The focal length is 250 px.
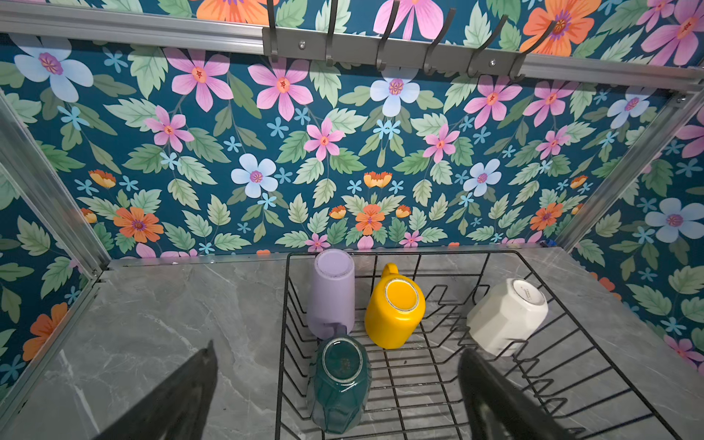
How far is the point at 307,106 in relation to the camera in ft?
1.391

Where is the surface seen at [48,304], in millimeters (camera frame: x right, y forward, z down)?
(-533, 450, 141)

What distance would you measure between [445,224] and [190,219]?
1.960 ft

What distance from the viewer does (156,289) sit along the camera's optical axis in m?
0.484

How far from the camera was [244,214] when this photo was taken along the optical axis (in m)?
0.530

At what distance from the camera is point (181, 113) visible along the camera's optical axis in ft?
1.318

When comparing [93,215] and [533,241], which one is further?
[533,241]

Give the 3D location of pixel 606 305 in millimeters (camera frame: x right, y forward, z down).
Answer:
(599, 546, 172)

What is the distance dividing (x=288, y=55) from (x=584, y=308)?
750mm

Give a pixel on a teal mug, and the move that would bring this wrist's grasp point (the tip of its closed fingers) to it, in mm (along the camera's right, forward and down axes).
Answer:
(340, 384), offset (3, 169, 111)

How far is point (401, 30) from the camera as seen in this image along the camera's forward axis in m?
0.374

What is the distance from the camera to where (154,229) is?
1.711 feet

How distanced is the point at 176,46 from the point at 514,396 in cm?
45.8

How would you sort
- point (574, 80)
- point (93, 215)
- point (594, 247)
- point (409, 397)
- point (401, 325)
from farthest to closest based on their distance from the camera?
point (594, 247) → point (93, 215) → point (574, 80) → point (409, 397) → point (401, 325)

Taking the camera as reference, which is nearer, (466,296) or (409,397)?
(409,397)

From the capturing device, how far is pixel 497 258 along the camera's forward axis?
62.9 cm

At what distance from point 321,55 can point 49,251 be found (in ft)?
1.927

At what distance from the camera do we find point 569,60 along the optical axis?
0.402 metres
